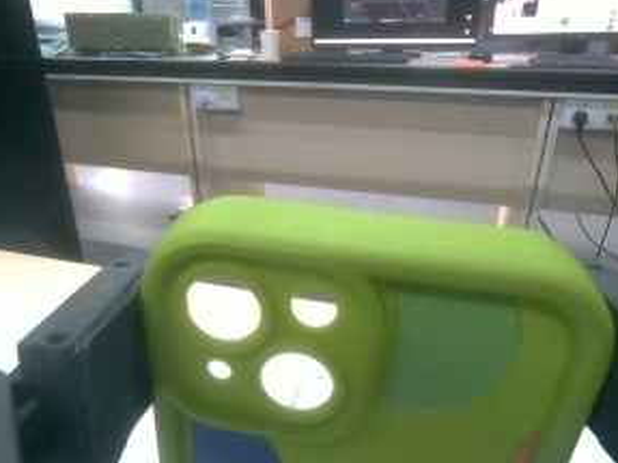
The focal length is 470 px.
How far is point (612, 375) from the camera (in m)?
0.08
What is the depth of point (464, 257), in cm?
7.2
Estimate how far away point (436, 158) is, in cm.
153.0
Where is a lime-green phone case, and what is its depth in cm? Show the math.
Location: (380, 345)
Opposite edges: (147, 348), (612, 348)
Apparent size = 612 - 147 = 465 px
Real size ≈ 7.8 cm
Distance = focal length × real size / apparent size = 470 × 7.8 / 465 = 7.9 cm
